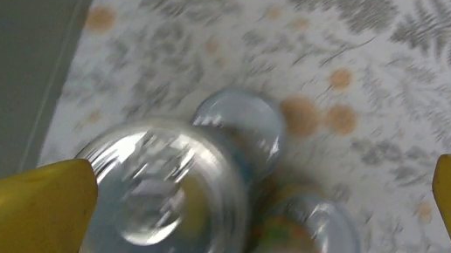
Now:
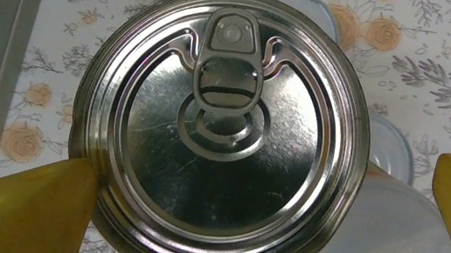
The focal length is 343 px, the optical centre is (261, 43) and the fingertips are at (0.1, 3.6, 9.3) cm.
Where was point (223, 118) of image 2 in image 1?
[145, 211]
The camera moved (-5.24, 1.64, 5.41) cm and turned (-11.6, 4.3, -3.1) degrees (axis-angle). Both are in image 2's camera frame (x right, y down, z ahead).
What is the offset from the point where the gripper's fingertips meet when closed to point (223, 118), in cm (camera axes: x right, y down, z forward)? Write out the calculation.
In image 1: (145, 211)
Lens distortion: small
Corrected for the turn = (145, 211) rotated by (11.6, -4.3, 3.1) degrees = (118, 128)
Parallax in x = 118 - 223 = -105 px
Pixels from centre = 118 - 261 = -143 px
Depth = (focal length * move right - pixels from centre * move ahead) / parallax = (343 * (-5.24) - (-143) * 5.41) / (-105) = (-1797.32 - (-773.63)) / (-105) = -1023.69 / (-105) = 9.7 cm
Right of the camera = (x - centre x) * depth / focal length = (223 - 261) * 9.7 / 343 = -1.1 cm
Down from the camera = (y - centre y) * depth / focal length = (118 - 43) * 9.7 / 343 = 2.1 cm
From the fingertips = (right, down, depth) - fingertips = (-1.1, 2.1, 9.7) - (0.1, 3.6, 9.3) = (-1.2, -1.5, 0.4) cm
If I closed now, would that point be between the fingertips? maybe
